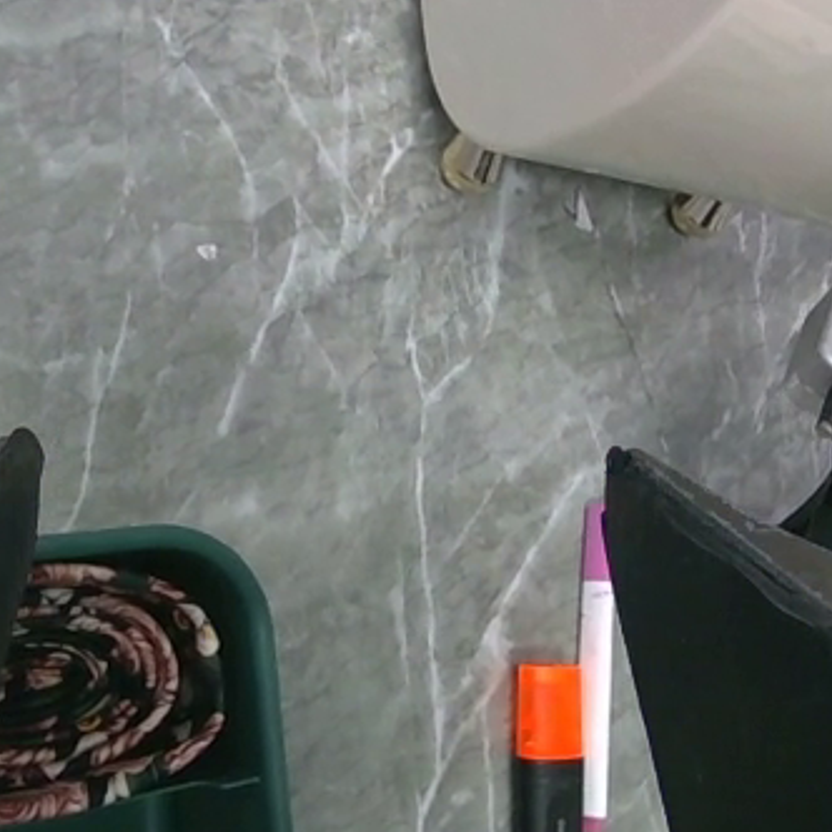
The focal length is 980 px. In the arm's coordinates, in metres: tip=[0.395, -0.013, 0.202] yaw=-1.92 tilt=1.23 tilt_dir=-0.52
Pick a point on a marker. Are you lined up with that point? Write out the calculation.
Marker: at (547, 800)
Where the gripper would land if it went straight down: (156, 539)
Gap right in the picture ~ 0.163 m
Gap up in the picture ~ -0.075 m
Picture right, in the arm's axes = (cos(yaw), sin(yaw)) = (cos(-1.92), sin(-1.92)) = (-0.342, -0.940)
Picture up, in the arm's axes = (-sin(yaw), cos(yaw)) = (0.940, -0.342)
Move = gap right * picture right + gap up * picture up = 0.163 * (-0.342, -0.940) + (-0.075) * (0.940, -0.342) = (-0.126, -0.128) m
New position = tip + move = (0.395, -0.013) + (-0.126, -0.128) = (0.269, -0.141) m
Distance to move = sqrt((-0.126)**2 + (-0.128)**2) = 0.180 m
Lined up (within 0.02 m)? 0.180 >= 0.02, so no
